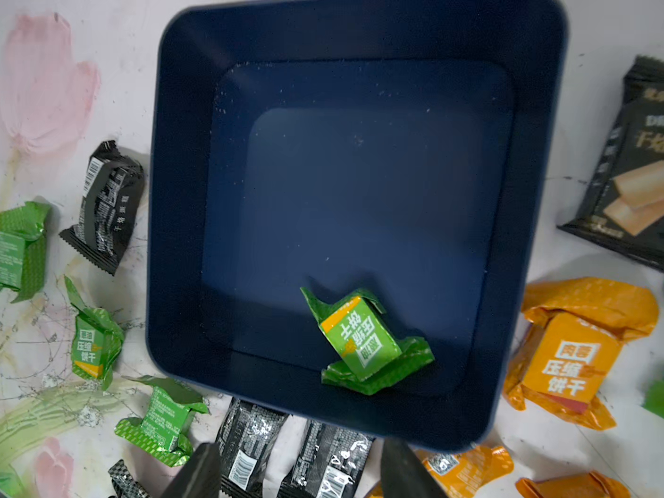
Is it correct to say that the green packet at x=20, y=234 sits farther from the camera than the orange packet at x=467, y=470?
yes
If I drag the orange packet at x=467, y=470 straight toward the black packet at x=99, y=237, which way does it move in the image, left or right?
left
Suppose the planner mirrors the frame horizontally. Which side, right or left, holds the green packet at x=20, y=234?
right
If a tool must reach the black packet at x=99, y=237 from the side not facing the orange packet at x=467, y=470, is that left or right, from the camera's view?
left
